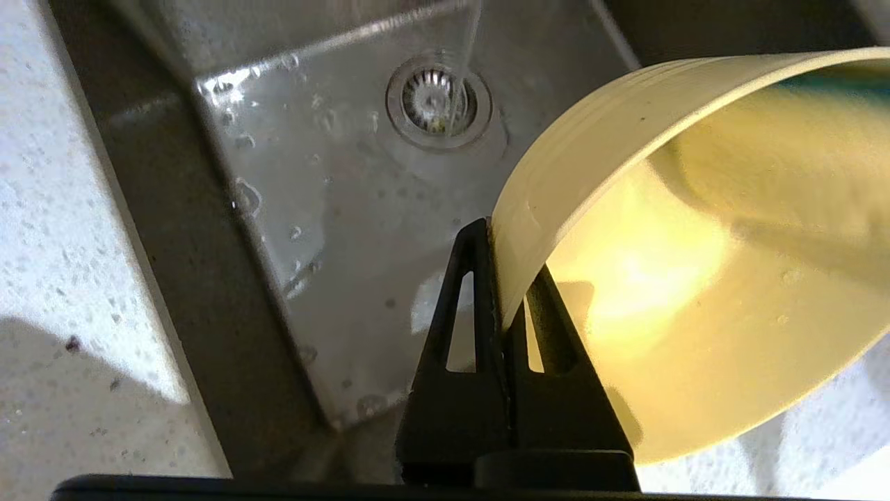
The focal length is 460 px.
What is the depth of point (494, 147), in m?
0.510
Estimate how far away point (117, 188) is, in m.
0.244
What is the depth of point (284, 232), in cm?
46.2
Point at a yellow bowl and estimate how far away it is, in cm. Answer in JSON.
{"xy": [693, 200], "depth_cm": 16.0}
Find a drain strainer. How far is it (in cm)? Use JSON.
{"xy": [421, 92], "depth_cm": 51.2}
